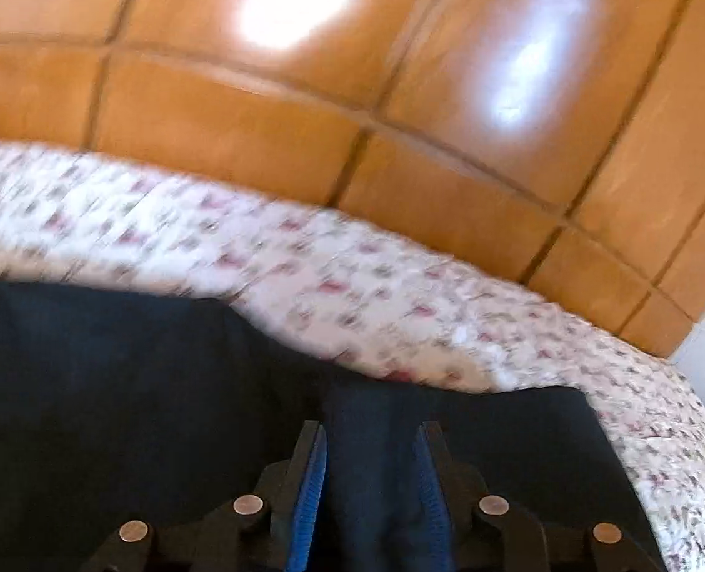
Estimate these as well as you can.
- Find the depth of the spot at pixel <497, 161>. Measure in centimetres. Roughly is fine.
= 54
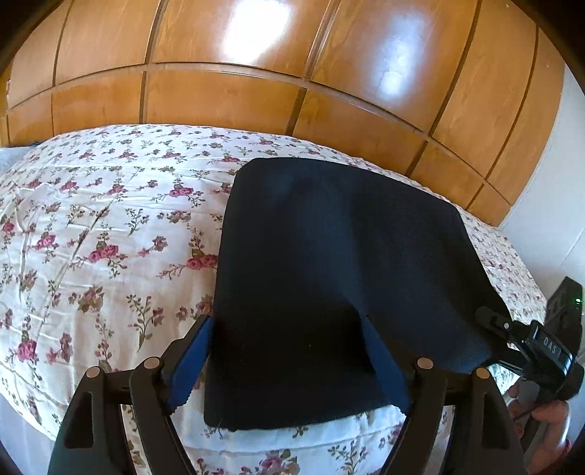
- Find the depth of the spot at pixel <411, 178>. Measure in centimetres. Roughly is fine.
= 60
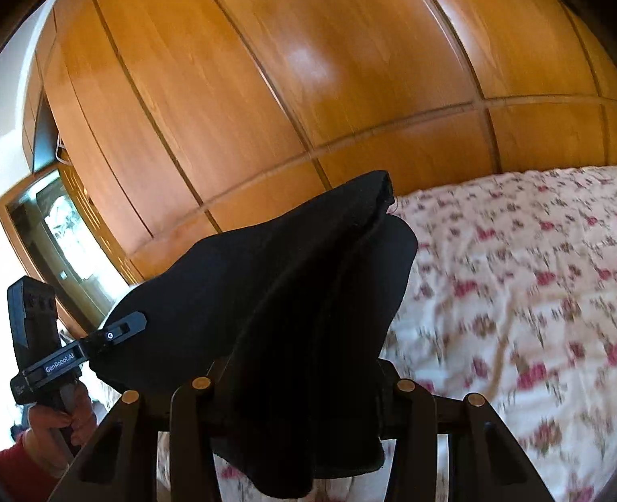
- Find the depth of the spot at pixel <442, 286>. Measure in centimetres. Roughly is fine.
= 24
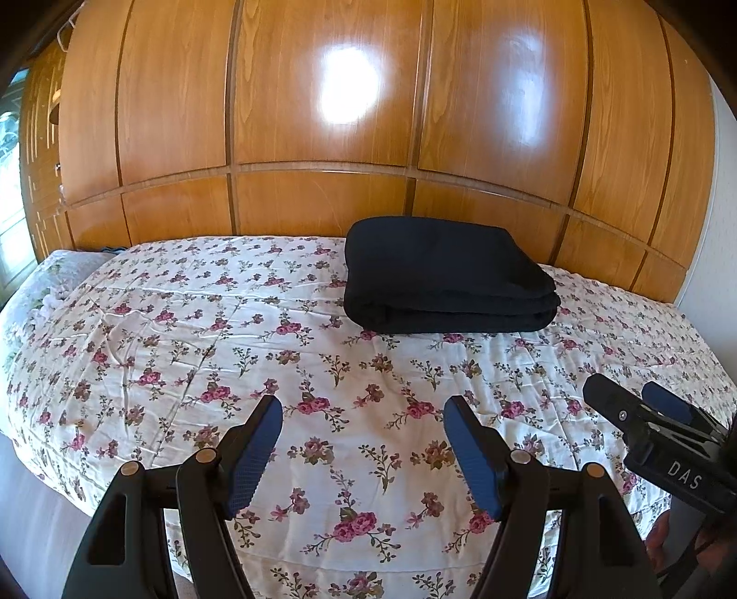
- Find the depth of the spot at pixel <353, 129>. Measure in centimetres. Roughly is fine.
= 45
